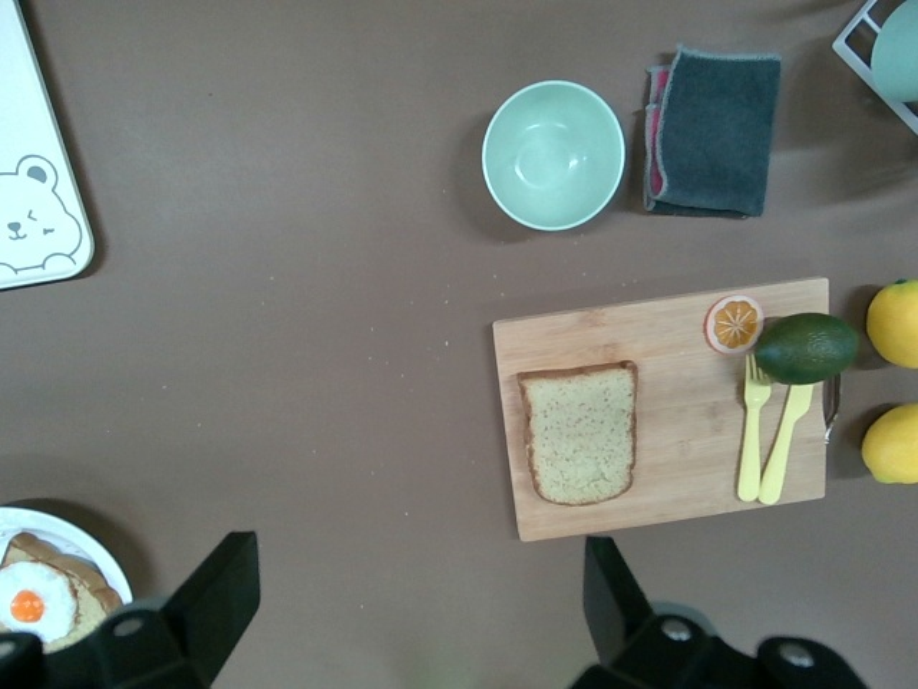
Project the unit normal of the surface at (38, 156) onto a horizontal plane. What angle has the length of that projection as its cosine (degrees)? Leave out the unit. 89
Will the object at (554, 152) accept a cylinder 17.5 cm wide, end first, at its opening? No.
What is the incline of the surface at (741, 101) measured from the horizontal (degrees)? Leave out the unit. 4
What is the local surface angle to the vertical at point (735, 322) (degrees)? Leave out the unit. 88
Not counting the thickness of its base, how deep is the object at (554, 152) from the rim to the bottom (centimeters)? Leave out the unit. 4.0
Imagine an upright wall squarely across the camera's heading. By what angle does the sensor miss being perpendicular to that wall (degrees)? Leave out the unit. 13
